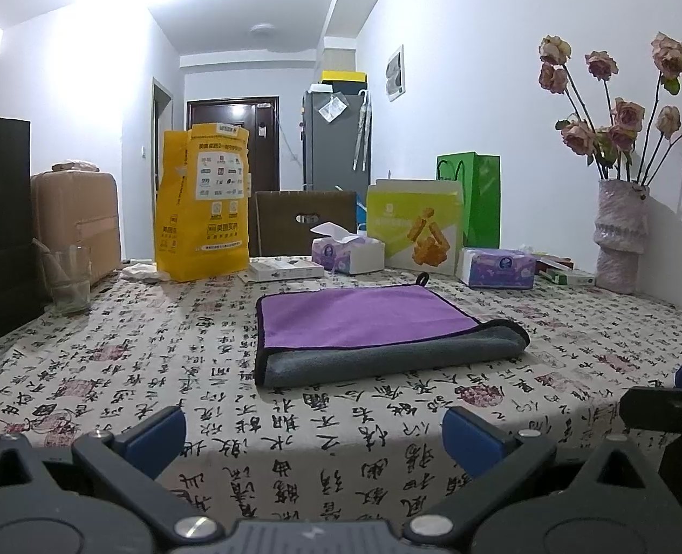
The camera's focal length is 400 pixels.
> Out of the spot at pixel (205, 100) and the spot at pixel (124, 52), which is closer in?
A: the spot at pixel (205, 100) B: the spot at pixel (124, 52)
B
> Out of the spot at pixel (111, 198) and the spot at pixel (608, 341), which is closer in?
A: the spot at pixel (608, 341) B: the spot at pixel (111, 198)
A
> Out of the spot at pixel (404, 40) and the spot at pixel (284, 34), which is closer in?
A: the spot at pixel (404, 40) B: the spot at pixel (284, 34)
A
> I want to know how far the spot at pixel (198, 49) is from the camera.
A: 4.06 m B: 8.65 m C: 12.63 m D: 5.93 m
A
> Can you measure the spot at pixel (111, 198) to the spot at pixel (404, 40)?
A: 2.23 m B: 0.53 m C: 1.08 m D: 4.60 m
A
